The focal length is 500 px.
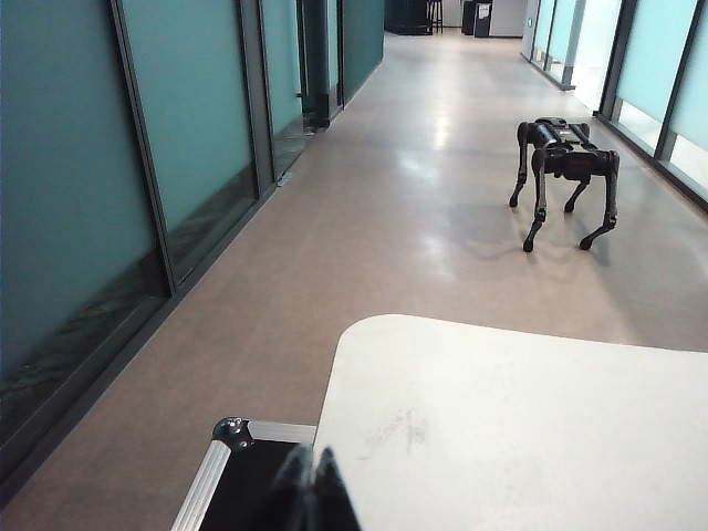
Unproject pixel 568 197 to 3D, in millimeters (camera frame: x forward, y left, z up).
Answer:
(2460, -999, 340)

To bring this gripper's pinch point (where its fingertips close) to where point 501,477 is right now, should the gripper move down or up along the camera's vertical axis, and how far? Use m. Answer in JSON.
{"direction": "down", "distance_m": 0.078}

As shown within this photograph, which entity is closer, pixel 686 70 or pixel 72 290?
pixel 72 290

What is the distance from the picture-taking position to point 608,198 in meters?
1.862

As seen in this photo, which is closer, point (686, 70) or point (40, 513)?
point (40, 513)

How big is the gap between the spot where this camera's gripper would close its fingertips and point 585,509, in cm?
22.8

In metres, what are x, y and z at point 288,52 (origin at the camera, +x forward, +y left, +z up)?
(2.518, 0.375, 1.072)

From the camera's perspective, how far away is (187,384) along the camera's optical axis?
1321 mm

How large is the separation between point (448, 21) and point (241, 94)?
207.69 inches

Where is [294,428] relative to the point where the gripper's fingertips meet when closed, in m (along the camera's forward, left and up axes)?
(0.525, 0.075, -0.161)

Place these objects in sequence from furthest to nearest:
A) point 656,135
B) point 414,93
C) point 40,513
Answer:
point 414,93 → point 656,135 → point 40,513

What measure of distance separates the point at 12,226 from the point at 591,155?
67.70 inches

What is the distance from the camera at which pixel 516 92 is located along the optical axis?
4.517 metres

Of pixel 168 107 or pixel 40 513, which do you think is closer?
pixel 40 513

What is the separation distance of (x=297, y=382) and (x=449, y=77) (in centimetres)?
426.7

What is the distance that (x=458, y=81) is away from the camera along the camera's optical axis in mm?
4849

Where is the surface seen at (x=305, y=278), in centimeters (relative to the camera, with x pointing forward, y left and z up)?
(179.4, 20.5, -4.0)

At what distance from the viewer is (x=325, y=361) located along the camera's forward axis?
1.405 meters

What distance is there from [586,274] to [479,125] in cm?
204.7

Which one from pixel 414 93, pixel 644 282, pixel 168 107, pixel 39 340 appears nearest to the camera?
pixel 39 340

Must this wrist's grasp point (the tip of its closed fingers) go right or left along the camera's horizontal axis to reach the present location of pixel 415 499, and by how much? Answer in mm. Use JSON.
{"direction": "right", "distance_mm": 37}

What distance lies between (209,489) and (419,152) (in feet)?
9.010

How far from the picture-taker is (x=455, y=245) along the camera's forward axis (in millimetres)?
2030

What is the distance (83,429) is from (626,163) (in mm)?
2941

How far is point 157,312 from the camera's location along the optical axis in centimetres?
153.7

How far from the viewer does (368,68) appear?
14.756ft

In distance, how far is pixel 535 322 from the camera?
1.574 m
